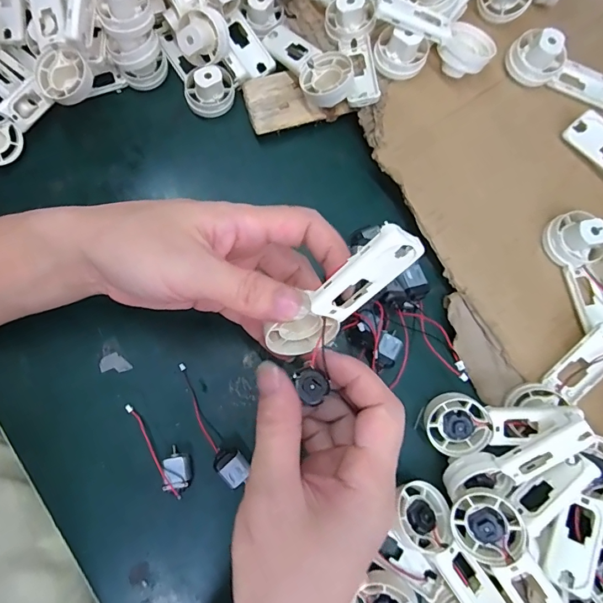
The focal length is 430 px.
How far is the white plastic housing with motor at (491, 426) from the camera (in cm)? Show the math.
Edge pixels: (427, 438), (578, 409)
Physical size ≈ 10.0 cm
Size in the image = √((578 − 427)² + (438 − 409)²) = 154 px
Depth = focal length × physical size ÷ size in the image = 430 × 10.0 ÷ 154 = 27.9 cm
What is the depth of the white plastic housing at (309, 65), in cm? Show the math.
Edge pixels: (280, 25), (341, 102)
Physical size ≈ 7.6 cm
Size in the image = √((341 − 280)² + (102 − 25)²) = 98 px
Depth = focal length × physical size ÷ size in the image = 430 × 7.6 ÷ 98 = 33.3 cm
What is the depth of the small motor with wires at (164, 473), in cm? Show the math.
Edge pixels: (132, 405), (176, 498)
Physical size ≈ 7.1 cm
Size in the image = √((176 − 132)² + (498 − 405)²) = 103 px
Depth = focal length × physical size ÷ size in the image = 430 × 7.1 ÷ 103 = 29.6 cm
